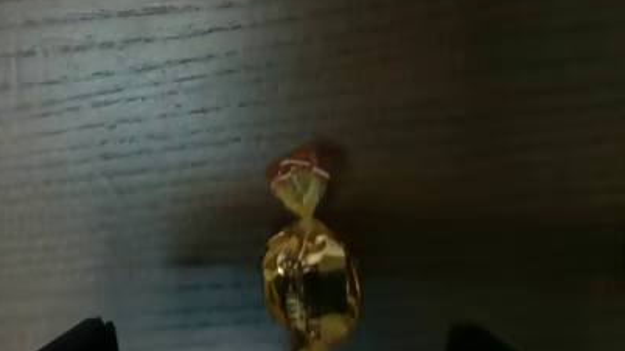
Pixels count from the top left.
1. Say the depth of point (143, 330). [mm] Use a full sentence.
In this image, the depth of point (143, 330) is roughly 119 mm.
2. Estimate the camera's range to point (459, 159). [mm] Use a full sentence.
The range from the camera to point (459, 159) is 110 mm.
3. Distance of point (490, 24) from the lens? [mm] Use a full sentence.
Point (490, 24) has a depth from the camera of 104 mm.
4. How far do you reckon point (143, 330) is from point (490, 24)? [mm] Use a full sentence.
The estimated distance from point (490, 24) to point (143, 330) is 103 mm.
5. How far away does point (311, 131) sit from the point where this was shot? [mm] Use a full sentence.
The camera sees point (311, 131) at a depth of 108 mm.
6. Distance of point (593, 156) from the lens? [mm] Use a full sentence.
The camera is separated from point (593, 156) by 110 mm.
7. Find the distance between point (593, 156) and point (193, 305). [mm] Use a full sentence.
Between point (593, 156) and point (193, 305), the distance is 94 mm.
